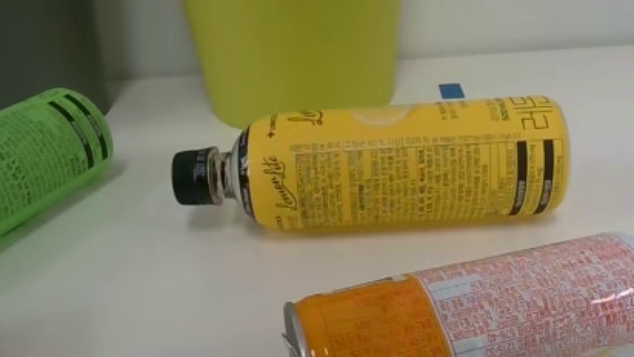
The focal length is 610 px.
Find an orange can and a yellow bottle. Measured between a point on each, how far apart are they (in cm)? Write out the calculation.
Orange can: at (411, 353), depth ≈ 18.8 cm
Yellow bottle: at (487, 157), depth ≈ 30.0 cm
Offset across the image ≈ 8.7 cm
Depth offset = 30.0 - 18.8 = 11.2 cm
Distance = √(offset across the image² + depth offset²) = √(8.7² + 11.2²) = 14.2 cm
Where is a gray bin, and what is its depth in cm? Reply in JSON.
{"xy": [33, 3], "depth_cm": 44.3}
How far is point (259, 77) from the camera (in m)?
0.448
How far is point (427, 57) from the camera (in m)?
0.613
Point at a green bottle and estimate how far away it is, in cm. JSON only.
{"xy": [17, 165], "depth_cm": 34.0}
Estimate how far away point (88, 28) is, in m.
0.506
